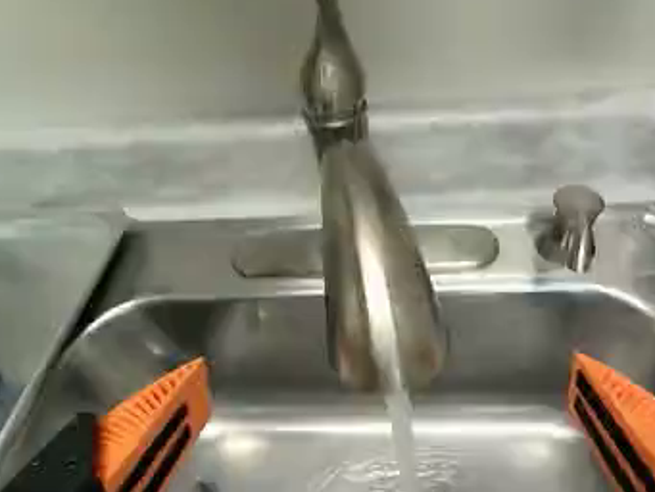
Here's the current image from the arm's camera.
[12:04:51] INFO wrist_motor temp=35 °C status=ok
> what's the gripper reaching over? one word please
sink
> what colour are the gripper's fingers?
they're orange with some black parts.
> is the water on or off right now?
the water is on and flowing down.
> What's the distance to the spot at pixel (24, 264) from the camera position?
53.3 centimeters.
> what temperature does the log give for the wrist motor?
35 °C
